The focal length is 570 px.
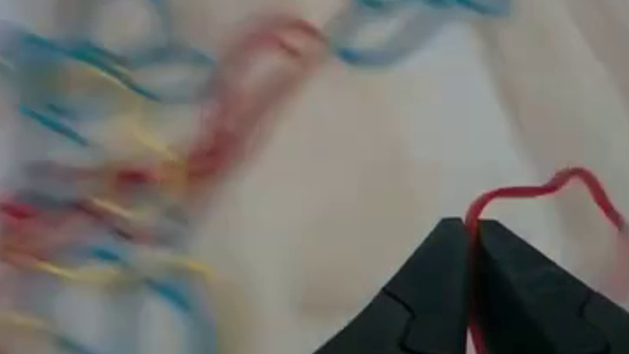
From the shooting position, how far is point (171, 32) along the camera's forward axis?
26.2 cm

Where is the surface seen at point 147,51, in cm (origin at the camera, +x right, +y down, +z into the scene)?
(-7.0, -5.4, 25.9)

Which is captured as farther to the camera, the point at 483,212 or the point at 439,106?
the point at 439,106

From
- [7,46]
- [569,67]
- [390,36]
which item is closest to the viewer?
[569,67]

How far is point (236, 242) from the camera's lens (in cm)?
20.4

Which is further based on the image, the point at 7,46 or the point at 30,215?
the point at 7,46

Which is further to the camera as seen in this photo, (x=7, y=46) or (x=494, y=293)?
(x=7, y=46)

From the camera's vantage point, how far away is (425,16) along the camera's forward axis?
0.24 m

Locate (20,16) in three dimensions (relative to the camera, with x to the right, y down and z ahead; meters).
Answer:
(-0.133, -0.075, 0.286)

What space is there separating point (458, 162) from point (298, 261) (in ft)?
0.21

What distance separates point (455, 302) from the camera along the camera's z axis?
7.0 cm

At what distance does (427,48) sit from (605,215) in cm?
9.7

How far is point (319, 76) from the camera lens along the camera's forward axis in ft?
0.76

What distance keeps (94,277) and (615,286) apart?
0.17 meters

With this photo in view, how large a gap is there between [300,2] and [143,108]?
0.263ft

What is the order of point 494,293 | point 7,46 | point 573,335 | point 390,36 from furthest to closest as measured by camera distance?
point 7,46
point 390,36
point 494,293
point 573,335

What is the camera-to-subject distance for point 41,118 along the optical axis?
9.88 inches

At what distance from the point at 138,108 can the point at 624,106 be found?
0.19 meters

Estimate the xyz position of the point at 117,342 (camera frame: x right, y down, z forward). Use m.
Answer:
(-0.060, 0.051, 0.195)

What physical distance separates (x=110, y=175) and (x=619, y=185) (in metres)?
0.18

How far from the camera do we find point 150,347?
0.628 ft

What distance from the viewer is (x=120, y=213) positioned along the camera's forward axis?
0.717 ft

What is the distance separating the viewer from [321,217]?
201 mm
